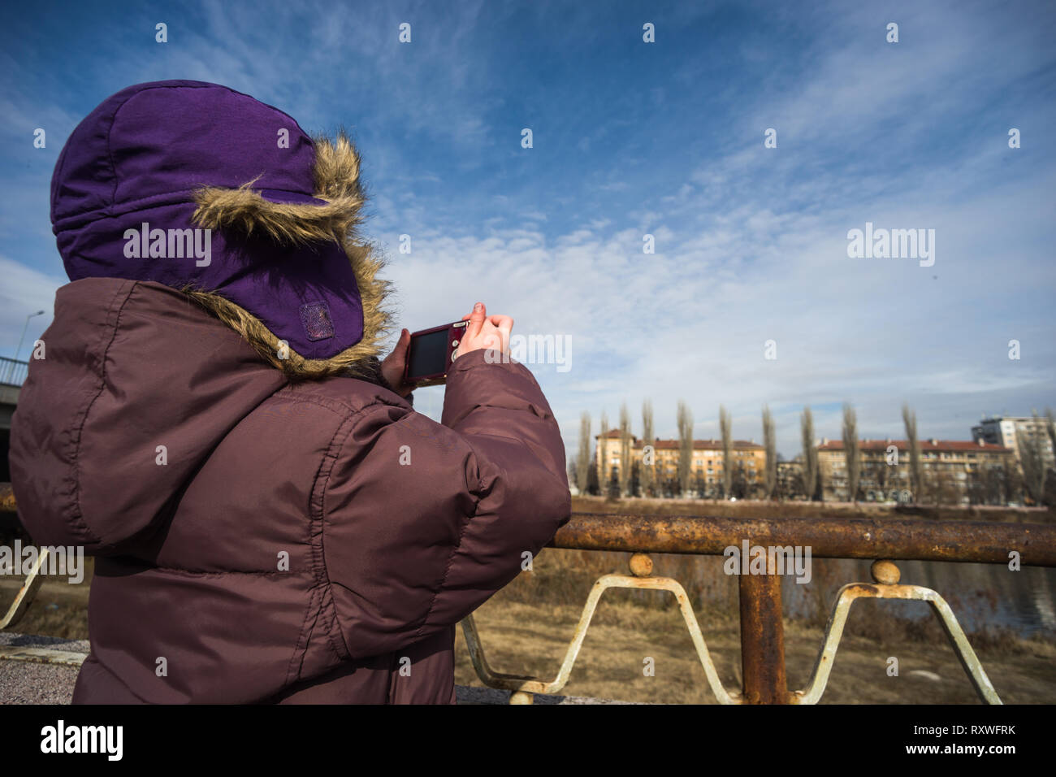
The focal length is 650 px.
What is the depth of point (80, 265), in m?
0.47
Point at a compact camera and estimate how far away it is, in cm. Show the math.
Location: (433, 354)
Endpoints: (411, 382), (457, 322)
Span in the image = sqrt((457 - 411)**2 + (382 - 322)**2) = 76 px
True span ~ 8.2 cm
Distance from the camera = focal length * true span / span in the image = 650 * 8.2 / 76 = 70.1 cm
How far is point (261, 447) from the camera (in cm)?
43.7
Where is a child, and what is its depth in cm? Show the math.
Location: (260, 423)
Endpoints: (116, 97), (387, 702)
Span in the image = sqrt((387 - 116)**2 + (702 - 97)**2) = 663 px
True span ~ 46.7 cm
Distance from the camera = focal length * true span / span in the image = 650 * 46.7 / 663 = 45.8 cm
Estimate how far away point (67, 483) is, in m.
0.41
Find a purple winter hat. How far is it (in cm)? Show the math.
Location: (222, 217)
Endpoints: (74, 131), (384, 315)
Span in the image = sqrt((384 - 74)**2 + (315 - 131)**2) = 360 px
True span ~ 26.4 cm
Distance from the camera = focal length * true span / span in the image = 650 * 26.4 / 360 = 47.7 cm
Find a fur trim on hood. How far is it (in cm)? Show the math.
Location: (305, 232)
Endpoints: (313, 139), (328, 375)
Span in the image = sqrt((328 - 313)**2 + (375 - 139)**2) = 236 px
True span ~ 18.0 cm
Distance from the camera = focal length * true span / span in the image = 650 * 18.0 / 236 = 49.6 cm
